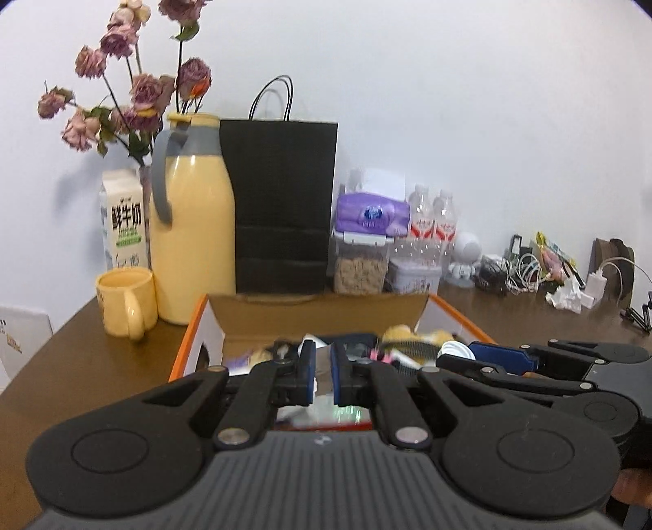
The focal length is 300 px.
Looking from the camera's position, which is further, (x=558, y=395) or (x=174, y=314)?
(x=174, y=314)

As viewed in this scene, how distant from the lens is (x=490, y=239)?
74.9 centimetres

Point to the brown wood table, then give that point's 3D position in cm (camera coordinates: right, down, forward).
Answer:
[82, 367], at (-31.1, 12.2, 28.5)

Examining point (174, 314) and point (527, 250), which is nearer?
point (174, 314)

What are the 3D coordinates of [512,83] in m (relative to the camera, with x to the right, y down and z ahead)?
(0.529, -0.531, 0.609)

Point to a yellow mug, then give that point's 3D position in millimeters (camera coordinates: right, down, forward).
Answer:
(124, 301), at (-261, 38, 338)

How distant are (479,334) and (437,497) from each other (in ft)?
1.094

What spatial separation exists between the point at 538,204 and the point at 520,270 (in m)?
0.230

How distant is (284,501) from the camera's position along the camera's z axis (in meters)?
0.041

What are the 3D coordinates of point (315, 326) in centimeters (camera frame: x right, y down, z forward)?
(-1.2, 7.5, 42.0)

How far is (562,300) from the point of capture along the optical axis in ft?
1.909

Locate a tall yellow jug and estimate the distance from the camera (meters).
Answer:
(192,240), 0.397 meters

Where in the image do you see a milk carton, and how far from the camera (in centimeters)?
(124, 219), 44.3 centimeters

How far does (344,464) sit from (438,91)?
77.8cm

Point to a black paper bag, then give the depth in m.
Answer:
(283, 204), 0.543 m

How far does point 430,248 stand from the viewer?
2.223 ft

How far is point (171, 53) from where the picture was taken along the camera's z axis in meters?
0.490

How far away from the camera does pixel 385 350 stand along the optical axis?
11.63 inches

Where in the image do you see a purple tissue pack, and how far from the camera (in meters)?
(370, 214), 0.540 meters

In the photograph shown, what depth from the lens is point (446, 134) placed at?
64.2 centimetres

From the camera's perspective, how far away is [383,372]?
93 millimetres

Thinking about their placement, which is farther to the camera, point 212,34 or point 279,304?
point 212,34

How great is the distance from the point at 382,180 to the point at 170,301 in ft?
1.494
